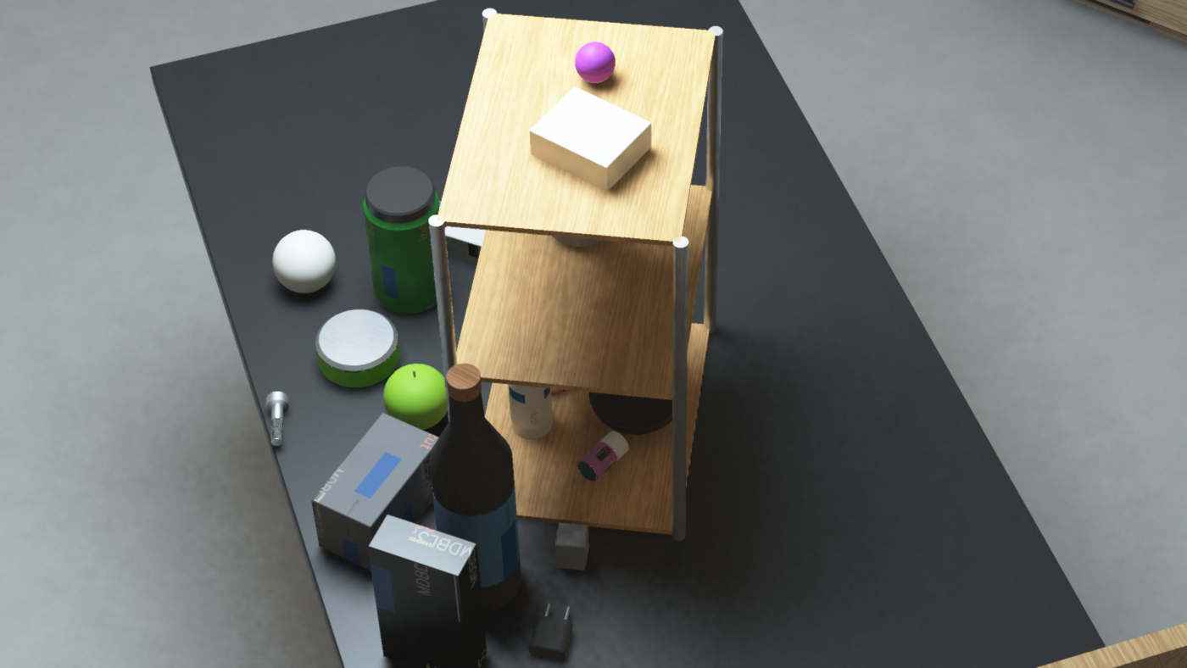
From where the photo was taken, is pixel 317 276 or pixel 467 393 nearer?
pixel 467 393

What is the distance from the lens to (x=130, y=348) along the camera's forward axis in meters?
3.72

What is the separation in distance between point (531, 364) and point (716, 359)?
0.33 meters

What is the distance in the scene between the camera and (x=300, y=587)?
342.3 centimetres

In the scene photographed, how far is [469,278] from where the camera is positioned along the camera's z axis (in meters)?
2.72

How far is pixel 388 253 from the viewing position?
8.590 ft

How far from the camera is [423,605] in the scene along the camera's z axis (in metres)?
2.31

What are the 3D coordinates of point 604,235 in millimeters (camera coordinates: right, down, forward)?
(9, -85, 2188)

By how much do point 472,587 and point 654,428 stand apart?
0.32 metres

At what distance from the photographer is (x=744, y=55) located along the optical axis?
9.684 feet

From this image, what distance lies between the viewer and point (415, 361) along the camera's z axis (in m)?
2.65

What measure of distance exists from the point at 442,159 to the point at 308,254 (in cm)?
24.7

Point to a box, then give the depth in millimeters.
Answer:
(375, 487), 2442 millimeters

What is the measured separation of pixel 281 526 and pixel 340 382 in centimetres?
91.6

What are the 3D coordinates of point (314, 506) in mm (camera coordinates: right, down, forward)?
(-267, 165, 2439)

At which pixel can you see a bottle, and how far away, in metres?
(477, 487), 2.293 metres

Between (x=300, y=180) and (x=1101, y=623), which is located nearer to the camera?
(x=300, y=180)

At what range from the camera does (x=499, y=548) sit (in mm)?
2370

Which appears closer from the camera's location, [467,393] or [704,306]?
[467,393]
